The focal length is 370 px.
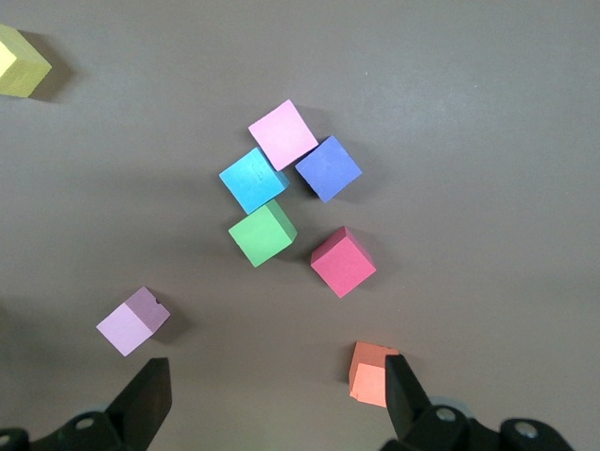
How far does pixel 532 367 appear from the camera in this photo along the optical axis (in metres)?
0.532

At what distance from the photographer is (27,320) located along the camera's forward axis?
0.586 metres

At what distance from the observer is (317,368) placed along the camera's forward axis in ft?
1.843

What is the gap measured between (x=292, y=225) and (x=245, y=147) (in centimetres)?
12.3

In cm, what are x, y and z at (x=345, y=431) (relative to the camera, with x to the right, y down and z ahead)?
(7.3, 33.3, 58.4)

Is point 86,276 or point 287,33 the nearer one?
point 287,33

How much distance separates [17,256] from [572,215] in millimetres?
803

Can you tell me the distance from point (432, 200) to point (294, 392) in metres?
0.362

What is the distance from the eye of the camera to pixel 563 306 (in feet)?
1.664

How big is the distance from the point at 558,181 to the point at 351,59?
312 mm

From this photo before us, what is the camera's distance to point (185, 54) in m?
0.476

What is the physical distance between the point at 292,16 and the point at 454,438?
483 mm

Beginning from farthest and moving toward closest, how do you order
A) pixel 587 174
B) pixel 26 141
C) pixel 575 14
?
pixel 26 141 → pixel 587 174 → pixel 575 14

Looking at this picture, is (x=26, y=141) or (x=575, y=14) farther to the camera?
(x=26, y=141)

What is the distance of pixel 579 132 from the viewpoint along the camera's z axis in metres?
0.455

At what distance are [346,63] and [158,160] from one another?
285mm

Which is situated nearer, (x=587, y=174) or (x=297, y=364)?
(x=587, y=174)

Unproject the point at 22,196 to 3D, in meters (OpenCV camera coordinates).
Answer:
(-0.410, -0.043, 0.538)

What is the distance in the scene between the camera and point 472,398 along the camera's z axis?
0.552 metres

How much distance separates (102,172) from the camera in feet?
1.708

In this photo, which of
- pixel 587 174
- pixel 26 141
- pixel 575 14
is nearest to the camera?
pixel 575 14

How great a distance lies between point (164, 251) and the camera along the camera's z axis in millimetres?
540

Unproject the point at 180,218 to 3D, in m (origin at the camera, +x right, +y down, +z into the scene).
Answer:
(-0.171, -0.009, 0.527)
